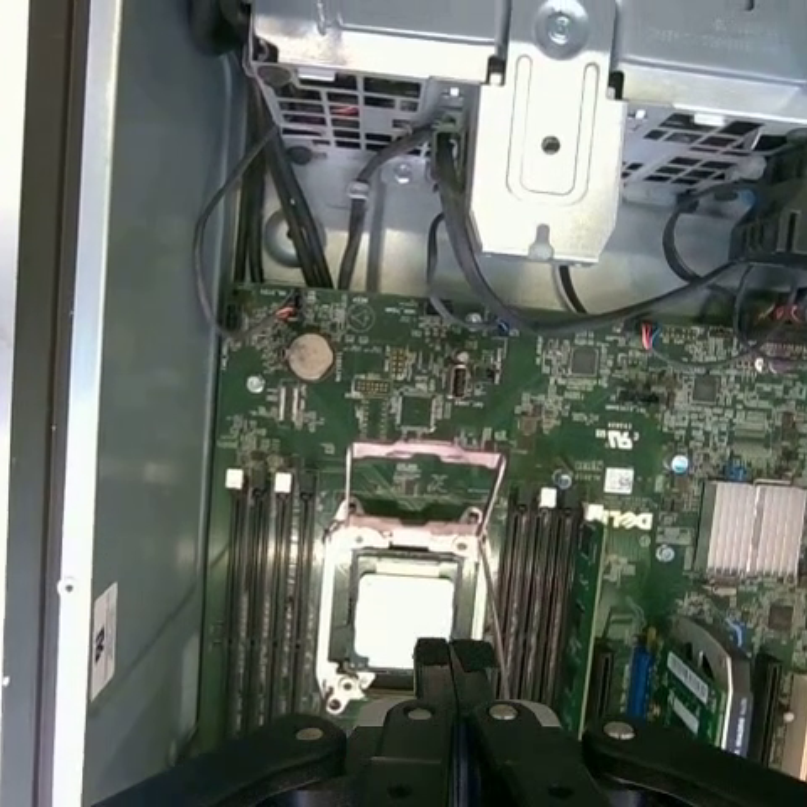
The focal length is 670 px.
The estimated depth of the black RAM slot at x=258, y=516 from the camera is 302 millimeters.
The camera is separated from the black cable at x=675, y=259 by 291 millimeters.
